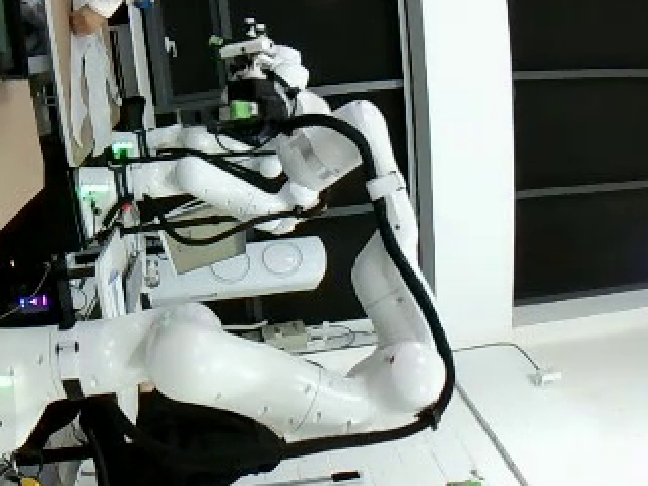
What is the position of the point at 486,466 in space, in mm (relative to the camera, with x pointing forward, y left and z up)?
(3968, -939, -1243)

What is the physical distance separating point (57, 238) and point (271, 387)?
4.062 feet

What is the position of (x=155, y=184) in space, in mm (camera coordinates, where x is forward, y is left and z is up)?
(2160, 502, 180)

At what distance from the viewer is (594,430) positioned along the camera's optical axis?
164.75 inches

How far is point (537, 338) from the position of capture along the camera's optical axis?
539.1 centimetres

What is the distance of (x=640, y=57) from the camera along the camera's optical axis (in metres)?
5.251

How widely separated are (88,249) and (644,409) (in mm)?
3722

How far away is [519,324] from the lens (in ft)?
18.334

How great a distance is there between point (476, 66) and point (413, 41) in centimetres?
45.0

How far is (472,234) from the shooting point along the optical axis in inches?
202.57

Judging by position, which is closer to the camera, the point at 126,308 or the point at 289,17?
the point at 126,308

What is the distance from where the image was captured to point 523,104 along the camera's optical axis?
521.4 centimetres

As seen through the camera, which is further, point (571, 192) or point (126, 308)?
point (571, 192)

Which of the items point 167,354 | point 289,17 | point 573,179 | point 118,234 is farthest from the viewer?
point 573,179

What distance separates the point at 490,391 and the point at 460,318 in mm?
722

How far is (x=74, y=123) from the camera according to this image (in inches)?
81.36

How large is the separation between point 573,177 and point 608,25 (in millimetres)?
1200

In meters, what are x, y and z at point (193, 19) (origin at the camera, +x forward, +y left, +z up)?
(4.702, 0.838, 1.499)

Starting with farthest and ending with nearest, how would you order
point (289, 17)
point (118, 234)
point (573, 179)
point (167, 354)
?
point (573, 179) > point (289, 17) > point (118, 234) > point (167, 354)

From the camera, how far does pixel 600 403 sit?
4473 millimetres

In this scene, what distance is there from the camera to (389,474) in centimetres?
396.5

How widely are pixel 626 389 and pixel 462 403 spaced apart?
1146 mm

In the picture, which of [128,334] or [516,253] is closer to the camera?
[128,334]
